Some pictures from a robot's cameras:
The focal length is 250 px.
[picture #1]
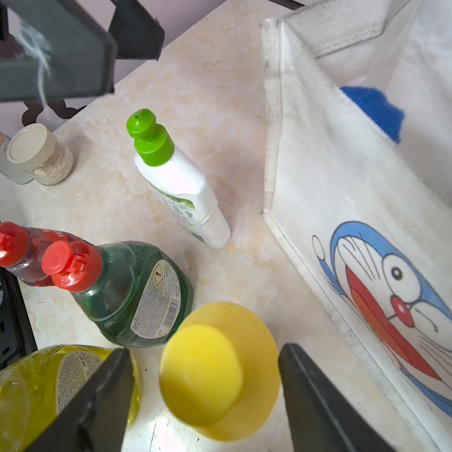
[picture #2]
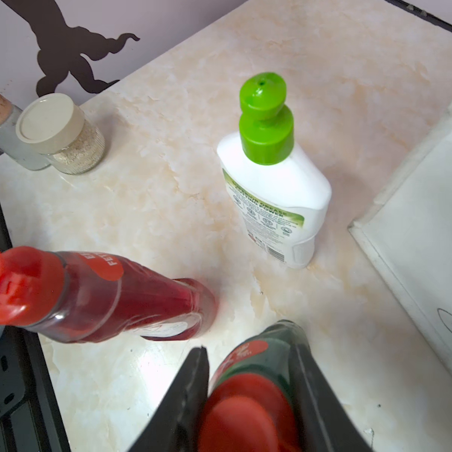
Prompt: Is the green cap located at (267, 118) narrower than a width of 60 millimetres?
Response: yes

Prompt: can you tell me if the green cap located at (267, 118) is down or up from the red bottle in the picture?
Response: up

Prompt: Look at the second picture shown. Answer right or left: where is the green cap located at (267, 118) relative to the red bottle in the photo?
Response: right

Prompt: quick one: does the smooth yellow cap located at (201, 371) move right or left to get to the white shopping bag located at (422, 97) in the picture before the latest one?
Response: right

